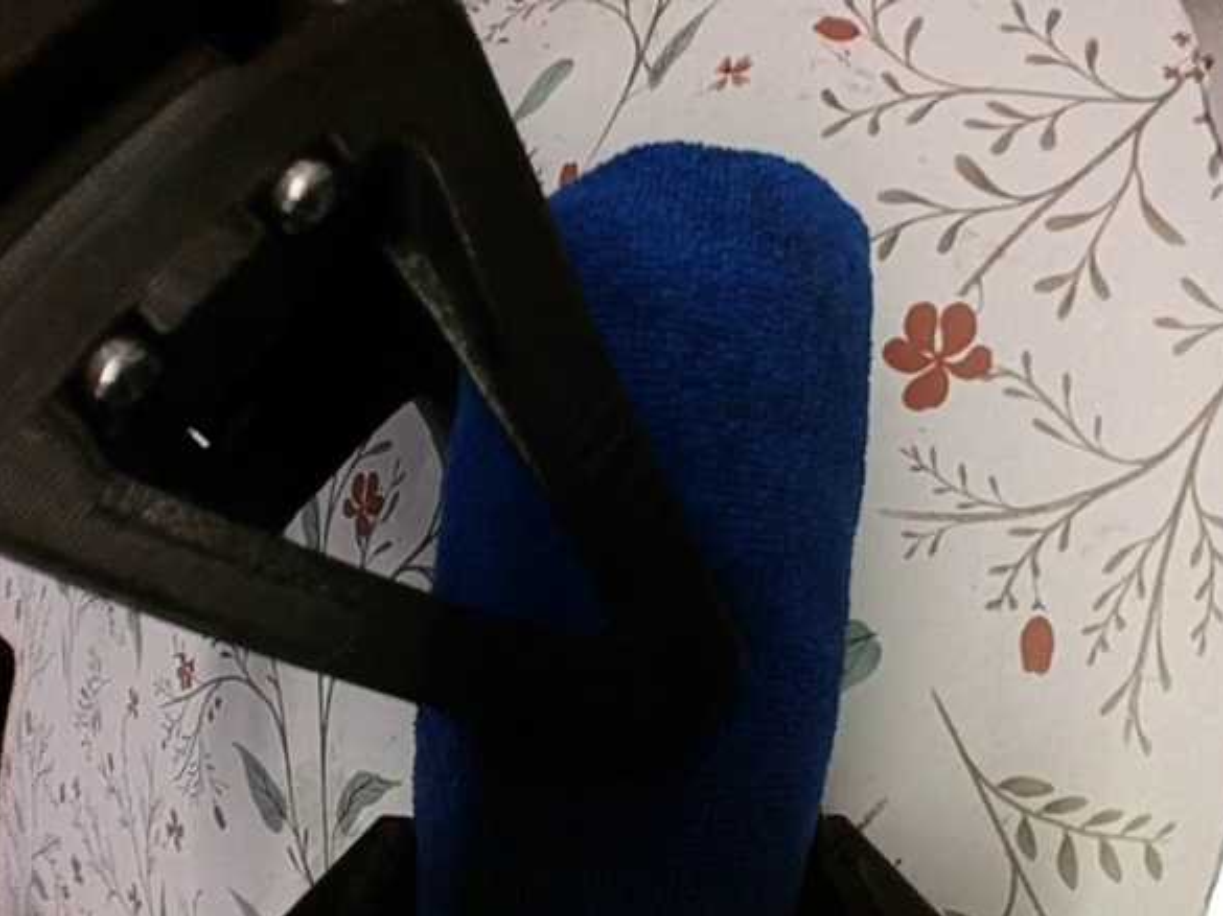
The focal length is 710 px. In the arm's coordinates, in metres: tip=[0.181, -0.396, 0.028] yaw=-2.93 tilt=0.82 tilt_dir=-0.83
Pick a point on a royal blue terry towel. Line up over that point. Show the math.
Royal blue terry towel: pixel (571, 883)
Where the gripper would land: (612, 851)
Error right in the image ≈ 0.006 m (measured parallel to the ground, though from here the point appears left of the landing spot)
Error up in the image ≈ 0.002 m
Image right, in the arm's axes = (cos(yaw), sin(yaw)) = (cos(-2.93), sin(-2.93)) = (-0.978, -0.210)
Image up, in the arm's axes = (-sin(yaw), cos(yaw)) = (0.210, -0.978)
Move = error right × image right + error up × image up = 0.006 × (-0.978, -0.210) + 0.002 × (0.210, -0.978) = (-0.005, -0.003) m
Goal = tip + move = (0.181, -0.396) + (-0.005, -0.003) = (0.176, -0.399) m
Length of the move = √((-0.005)² + (-0.003)²) = 0.006 m
Lined up before the move (within 0.02 m)? 0.006 < 0.02, so yes
